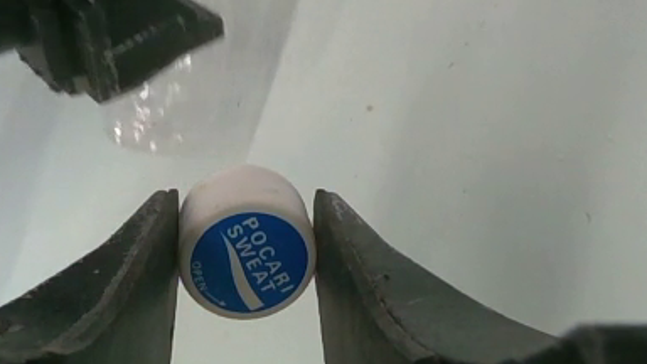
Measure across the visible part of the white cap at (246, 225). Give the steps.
Actual size: about 3.3 cm
Edges: (246, 165), (246, 317)
Size in pixels = 317 - 165 = 152 px
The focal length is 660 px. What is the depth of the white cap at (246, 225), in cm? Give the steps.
Distance = focal length * actual size / size in pixels = 660 * 3.3 / 152 = 14.3 cm
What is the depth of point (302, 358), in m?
0.393
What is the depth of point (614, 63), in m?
0.354
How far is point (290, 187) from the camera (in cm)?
14.7
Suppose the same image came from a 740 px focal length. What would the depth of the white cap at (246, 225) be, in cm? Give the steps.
Distance = focal length * actual size / size in pixels = 740 * 3.3 / 152 = 16.1 cm
